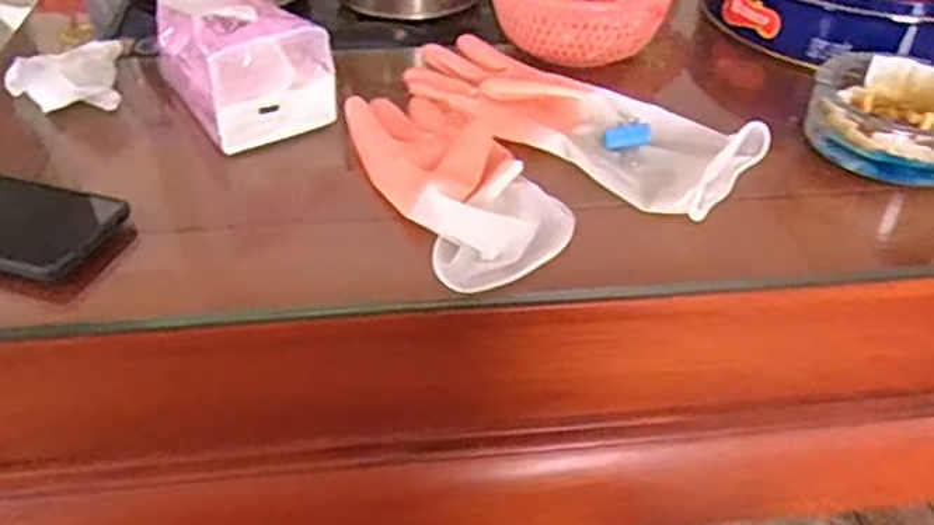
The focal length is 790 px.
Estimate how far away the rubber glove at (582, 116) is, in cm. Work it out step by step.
Edges: (403, 76), (737, 176)
Physical span ≈ 26.9 cm
Span in the image = √((737 - 403)² + (176 - 76)²) = 349 px
Distance = focal length × physical span / span in the image = 790 × 26.9 / 349 = 60.9 cm
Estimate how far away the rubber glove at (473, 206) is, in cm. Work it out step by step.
Edges: (355, 96), (489, 290)
Physical span ≈ 16.3 cm
Span in the image = √((489 - 355)² + (290 - 96)²) = 236 px
Distance = focal length × physical span / span in the image = 790 × 16.3 / 236 = 54.6 cm
